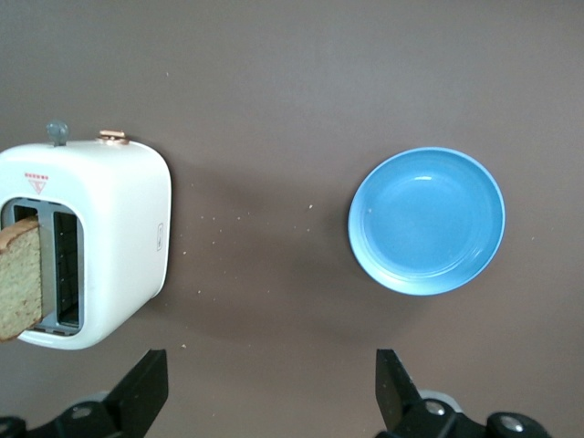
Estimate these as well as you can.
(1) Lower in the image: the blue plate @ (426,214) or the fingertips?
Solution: The fingertips
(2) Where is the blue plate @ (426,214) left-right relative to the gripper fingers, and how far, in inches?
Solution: 7.3 in right
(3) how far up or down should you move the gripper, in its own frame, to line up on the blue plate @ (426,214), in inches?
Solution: 1.8 in up
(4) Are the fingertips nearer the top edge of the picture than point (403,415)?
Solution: Yes
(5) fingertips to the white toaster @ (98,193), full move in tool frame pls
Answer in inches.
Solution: 7.2 in left, 2.9 in up, 7.4 in forward
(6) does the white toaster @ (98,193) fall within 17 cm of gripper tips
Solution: No
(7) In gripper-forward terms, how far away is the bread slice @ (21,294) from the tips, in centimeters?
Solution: Approximately 18.2 cm
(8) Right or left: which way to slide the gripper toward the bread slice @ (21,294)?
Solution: Left
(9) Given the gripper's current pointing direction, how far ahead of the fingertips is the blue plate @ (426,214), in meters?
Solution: Approximately 0.315 m
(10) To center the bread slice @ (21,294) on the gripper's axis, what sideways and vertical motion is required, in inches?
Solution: 10.3 in left, 1.0 in down
